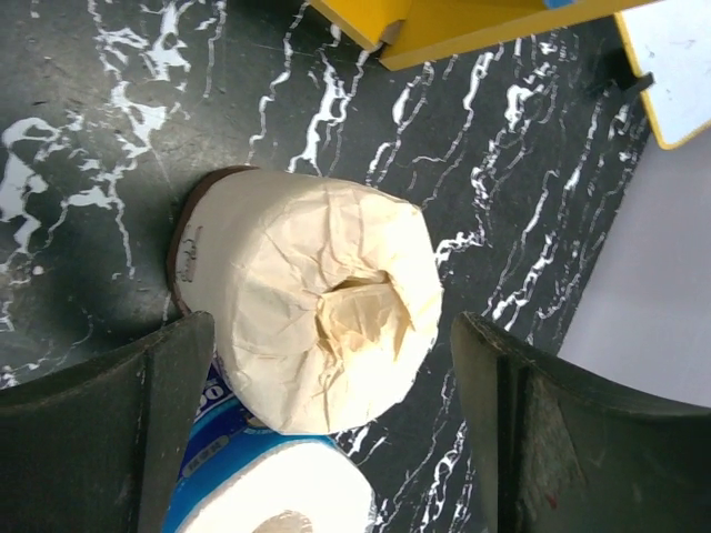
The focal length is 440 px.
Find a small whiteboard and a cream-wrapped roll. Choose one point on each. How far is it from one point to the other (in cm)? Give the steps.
Small whiteboard: at (668, 32), depth ≈ 41.4 cm
Cream-wrapped roll: at (312, 271), depth ≈ 17.1 cm
Gap across the image ≈ 38.9 cm
Depth gap = 41.4 - 17.1 = 24.3 cm
Total distance = √(gap across the image² + depth gap²) = √(38.9² + 24.3²) = 45.9 cm
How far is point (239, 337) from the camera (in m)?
0.164
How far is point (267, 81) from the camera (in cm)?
26.2
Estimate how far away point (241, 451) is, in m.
0.195
